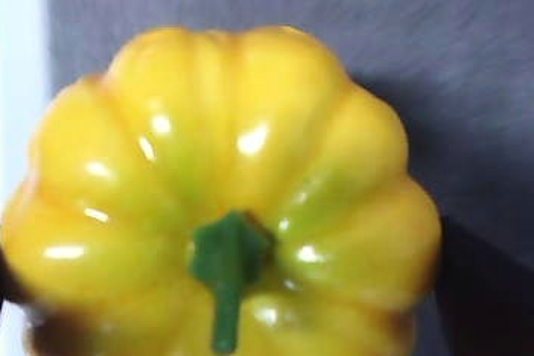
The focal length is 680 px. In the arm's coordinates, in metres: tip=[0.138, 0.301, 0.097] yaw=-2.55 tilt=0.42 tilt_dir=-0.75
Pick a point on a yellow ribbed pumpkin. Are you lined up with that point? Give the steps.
Yellow ribbed pumpkin: pixel (221, 238)
Going straight down, the gripper lands at: (223, 246)
Error right in the picture ≈ 0.002 m
Error up in the picture ≈ 0.007 m
Picture right, in the arm's axes = (cos(yaw), sin(yaw)) = (cos(-2.55), sin(-2.55)) = (-0.830, -0.558)
Picture up, in the arm's axes = (-sin(yaw), cos(yaw)) = (0.558, -0.830)
Move = error right * picture right + error up * picture up = 0.002 * (-0.830, -0.558) + 0.007 * (0.558, -0.830) = (0.002, -0.007) m
Target = tip + move = (0.138, 0.301) + (0.002, -0.007) = (0.140, 0.294) m
Distance to move = sqrt(0.002^2 + (-0.007)^2) = 0.007 m
Lined up (within 0.02 m)? 0.007 < 0.02, so yes
